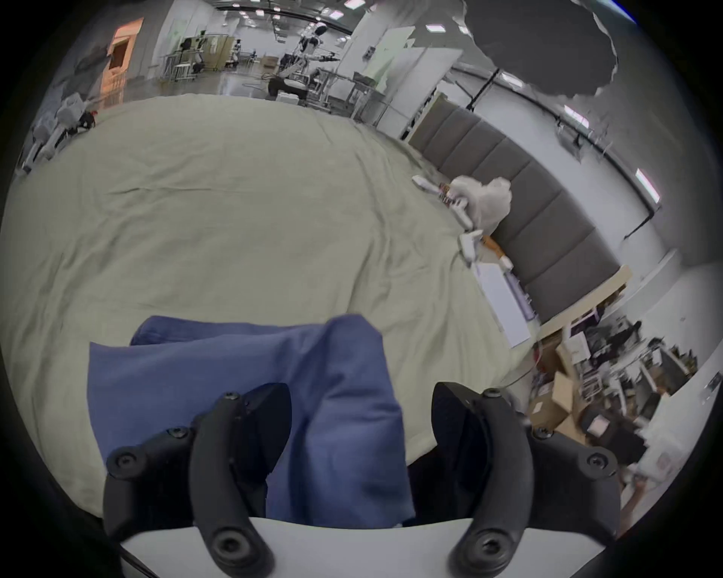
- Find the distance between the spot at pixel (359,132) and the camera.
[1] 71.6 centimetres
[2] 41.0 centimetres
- 1
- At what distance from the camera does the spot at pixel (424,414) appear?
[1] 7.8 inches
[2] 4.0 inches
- 1
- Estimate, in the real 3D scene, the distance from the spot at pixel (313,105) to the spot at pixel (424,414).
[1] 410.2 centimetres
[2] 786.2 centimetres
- 1
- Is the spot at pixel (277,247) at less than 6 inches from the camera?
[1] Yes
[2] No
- 2
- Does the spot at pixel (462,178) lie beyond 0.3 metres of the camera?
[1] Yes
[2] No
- 1
